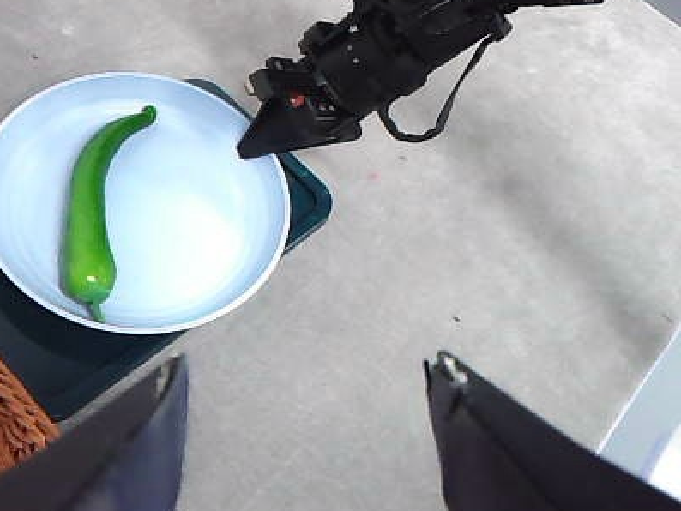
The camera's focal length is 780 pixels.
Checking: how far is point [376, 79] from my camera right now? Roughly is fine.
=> 48cm.
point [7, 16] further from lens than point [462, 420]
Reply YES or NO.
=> YES.
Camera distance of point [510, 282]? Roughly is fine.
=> 60cm.
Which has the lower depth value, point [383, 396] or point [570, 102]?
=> Point [383, 396].
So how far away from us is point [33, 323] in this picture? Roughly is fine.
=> 47cm.
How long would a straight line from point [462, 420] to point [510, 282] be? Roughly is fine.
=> 50cm.
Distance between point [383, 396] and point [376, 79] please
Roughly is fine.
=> 21cm.
